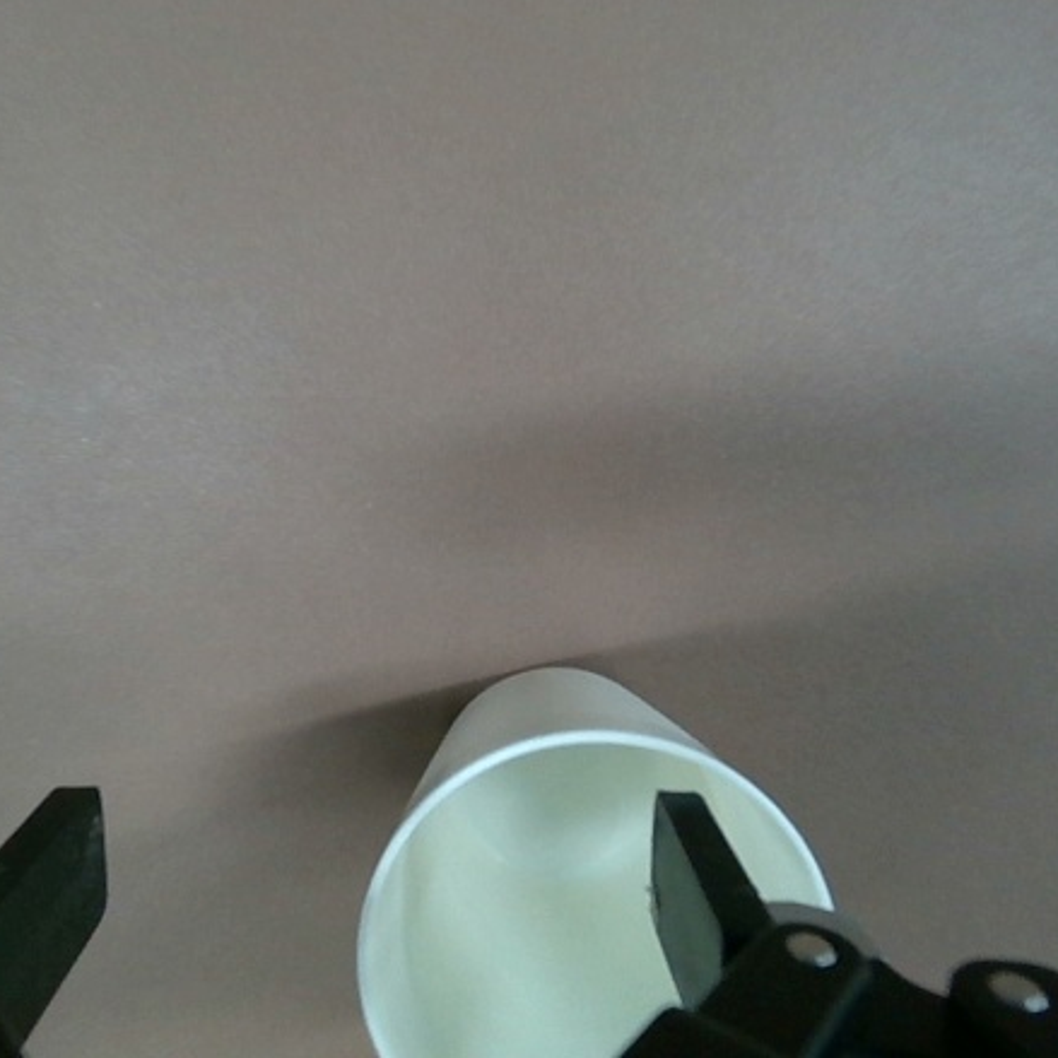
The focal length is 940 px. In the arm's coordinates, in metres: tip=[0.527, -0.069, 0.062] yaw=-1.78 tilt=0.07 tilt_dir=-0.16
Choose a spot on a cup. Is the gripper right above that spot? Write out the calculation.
Cup: pixel (507, 924)
Where the gripper would land: (378, 843)
Offset right in the image ≈ 0.025 m
Offset up in the image ≈ -0.038 m
Image right, in the arm's axes = (cos(yaw), sin(yaw)) = (cos(-1.78), sin(-1.78)) = (-0.208, -0.978)
Image up, in the arm's axes = (-sin(yaw), cos(yaw)) = (0.978, -0.208)
Move = offset right × image right + offset up × image up = 0.025 × (-0.208, -0.978) + (-0.038) × (0.978, -0.208) = (-0.042, -0.017) m
Target = tip + move = (0.527, -0.069) + (-0.042, -0.017) = (0.485, -0.086) m
Distance to move = √((-0.042)² + (-0.017)²) = 0.045 m
Lined up (within 0.02 m)? 0.045 ≥ 0.02, so no
